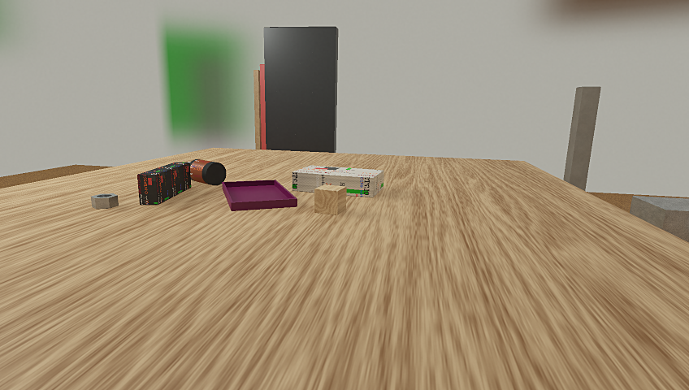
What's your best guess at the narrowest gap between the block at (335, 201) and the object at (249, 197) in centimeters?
approx. 4.0 centimetres
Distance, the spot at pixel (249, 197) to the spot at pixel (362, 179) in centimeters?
approx. 20.2 centimetres
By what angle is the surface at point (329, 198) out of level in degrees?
approx. 90 deg
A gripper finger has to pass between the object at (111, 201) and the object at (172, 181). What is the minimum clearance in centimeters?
approx. 3.0 centimetres
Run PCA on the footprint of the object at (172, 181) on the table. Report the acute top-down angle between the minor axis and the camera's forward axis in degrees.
approx. 90 deg
